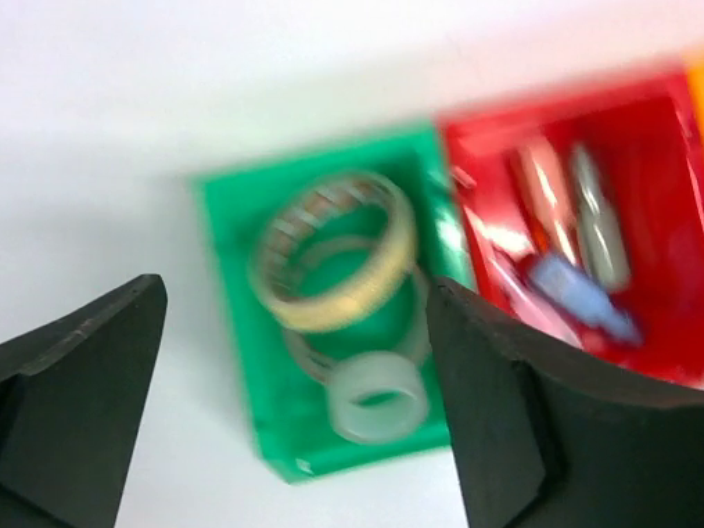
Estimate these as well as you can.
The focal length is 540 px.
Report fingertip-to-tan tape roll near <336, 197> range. 178 millimeters
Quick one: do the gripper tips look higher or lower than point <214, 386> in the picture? higher
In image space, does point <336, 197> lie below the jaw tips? no
